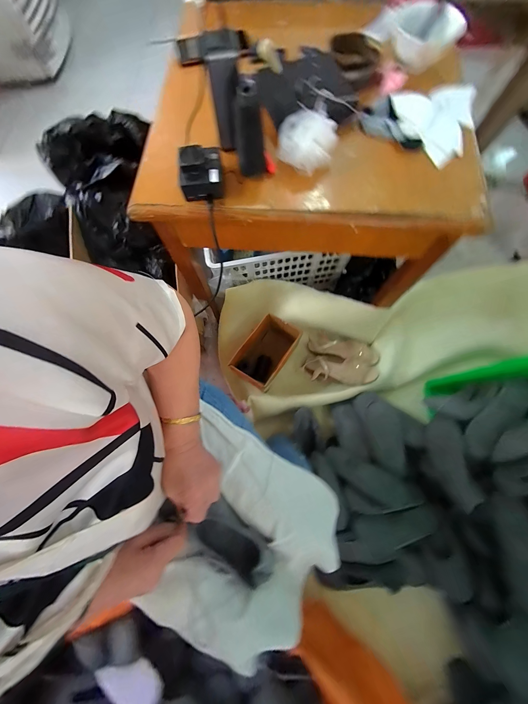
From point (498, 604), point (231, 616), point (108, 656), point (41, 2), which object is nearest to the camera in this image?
point (231, 616)

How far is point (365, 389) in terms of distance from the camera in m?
0.815

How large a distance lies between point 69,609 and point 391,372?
0.927 meters

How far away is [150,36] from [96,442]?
2.203m

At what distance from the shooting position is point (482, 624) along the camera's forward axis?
2.296ft

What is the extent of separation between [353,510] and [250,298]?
2.402 feet

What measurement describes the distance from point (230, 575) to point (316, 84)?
2.838 feet

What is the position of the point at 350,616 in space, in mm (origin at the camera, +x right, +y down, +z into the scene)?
(287, 876, 803)

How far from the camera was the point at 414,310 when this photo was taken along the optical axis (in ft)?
2.988

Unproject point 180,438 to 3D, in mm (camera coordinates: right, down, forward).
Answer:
(-123, 127, 356)

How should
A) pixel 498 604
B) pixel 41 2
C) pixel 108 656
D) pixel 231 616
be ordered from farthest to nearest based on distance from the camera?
1. pixel 41 2
2. pixel 498 604
3. pixel 108 656
4. pixel 231 616

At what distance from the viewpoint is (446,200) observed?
1.362 feet

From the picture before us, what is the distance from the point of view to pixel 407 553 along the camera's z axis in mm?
733

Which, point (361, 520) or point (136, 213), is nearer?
point (136, 213)

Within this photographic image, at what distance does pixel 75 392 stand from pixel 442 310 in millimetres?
1125

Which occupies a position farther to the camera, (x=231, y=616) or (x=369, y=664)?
(x=369, y=664)

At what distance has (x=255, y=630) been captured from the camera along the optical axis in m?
0.386

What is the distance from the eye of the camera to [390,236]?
446 mm

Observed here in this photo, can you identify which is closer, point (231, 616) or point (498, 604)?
point (231, 616)

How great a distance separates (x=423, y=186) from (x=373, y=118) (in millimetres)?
170

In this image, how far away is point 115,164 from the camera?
2.393 feet

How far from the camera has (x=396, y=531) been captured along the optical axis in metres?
0.683

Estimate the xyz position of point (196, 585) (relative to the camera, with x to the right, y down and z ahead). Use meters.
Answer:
(-0.106, 0.366, 0.381)
